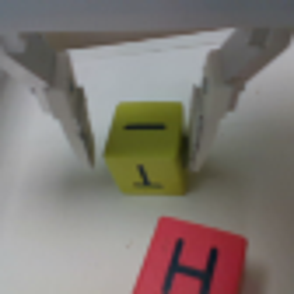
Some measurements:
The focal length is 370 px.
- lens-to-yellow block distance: 0.183 meters
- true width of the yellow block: 0.037 meters
